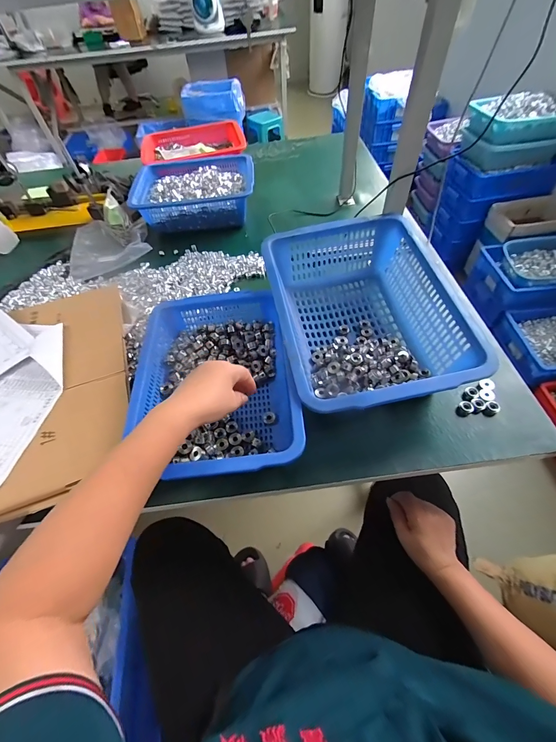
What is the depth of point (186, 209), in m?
0.81
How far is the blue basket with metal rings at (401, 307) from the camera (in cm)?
52.9
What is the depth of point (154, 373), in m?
0.45
